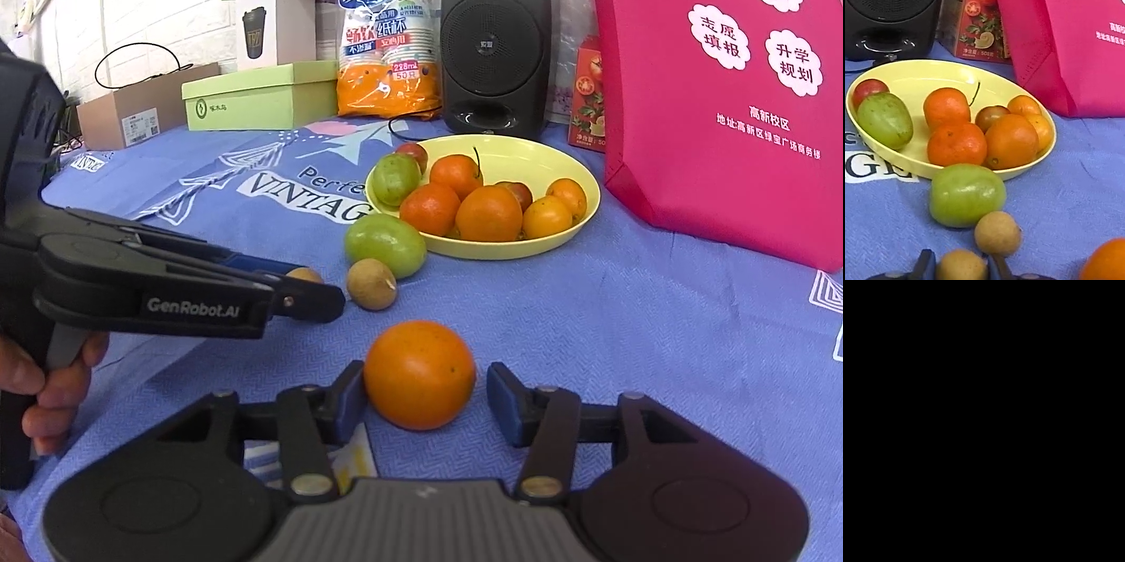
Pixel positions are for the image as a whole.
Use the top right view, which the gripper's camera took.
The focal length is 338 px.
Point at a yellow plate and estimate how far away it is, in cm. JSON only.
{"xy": [931, 72], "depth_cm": 34.8}
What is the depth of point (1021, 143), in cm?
23.6
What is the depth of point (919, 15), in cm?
36.1
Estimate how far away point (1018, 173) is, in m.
0.240
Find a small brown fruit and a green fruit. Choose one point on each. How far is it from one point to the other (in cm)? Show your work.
Small brown fruit: at (962, 275), depth: about 14.1 cm
Green fruit: at (966, 195), depth: about 18.2 cm
Offset in the image plane: about 3.3 cm
Depth offset = 18.2 - 14.1 = 4.1 cm
Distance = sqrt(offset in the image plane^2 + depth offset^2) = sqrt(3.3^2 + 4.1^2) = 5.3 cm
